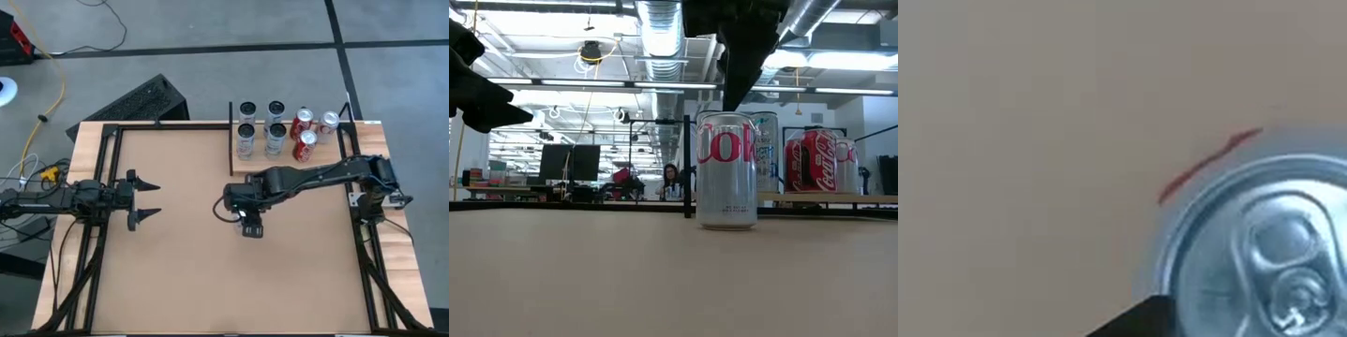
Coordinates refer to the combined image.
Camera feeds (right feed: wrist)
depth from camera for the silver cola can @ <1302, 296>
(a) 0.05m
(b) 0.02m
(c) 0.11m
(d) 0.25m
c
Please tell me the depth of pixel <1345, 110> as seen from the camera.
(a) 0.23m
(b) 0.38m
a
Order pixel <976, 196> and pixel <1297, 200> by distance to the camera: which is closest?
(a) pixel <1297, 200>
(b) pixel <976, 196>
a
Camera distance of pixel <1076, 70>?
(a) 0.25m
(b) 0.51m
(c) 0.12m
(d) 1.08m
a
